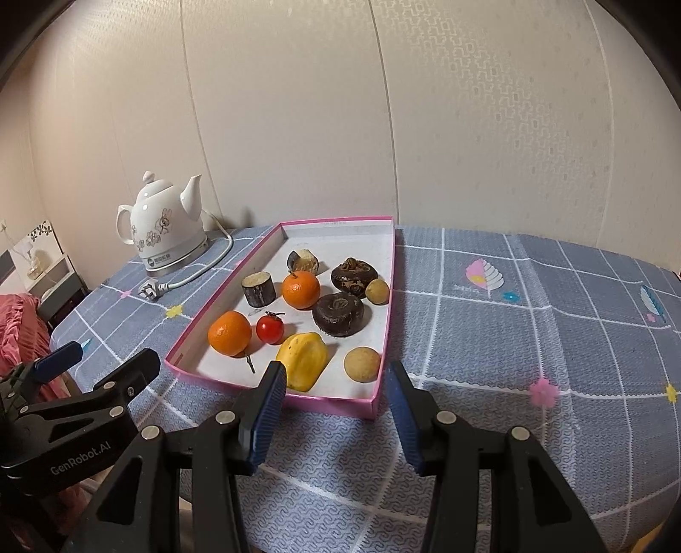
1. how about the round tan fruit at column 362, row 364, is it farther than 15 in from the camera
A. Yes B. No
B. No
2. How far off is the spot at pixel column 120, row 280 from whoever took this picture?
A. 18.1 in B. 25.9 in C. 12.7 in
A. 18.1 in
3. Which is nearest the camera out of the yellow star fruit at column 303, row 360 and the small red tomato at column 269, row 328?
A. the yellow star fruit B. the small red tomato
A. the yellow star fruit
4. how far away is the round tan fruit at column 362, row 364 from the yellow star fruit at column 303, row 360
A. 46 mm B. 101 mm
A. 46 mm
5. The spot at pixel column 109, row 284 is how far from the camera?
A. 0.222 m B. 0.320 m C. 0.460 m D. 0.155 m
C. 0.460 m
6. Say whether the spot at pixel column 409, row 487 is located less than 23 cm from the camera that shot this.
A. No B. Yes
B. Yes
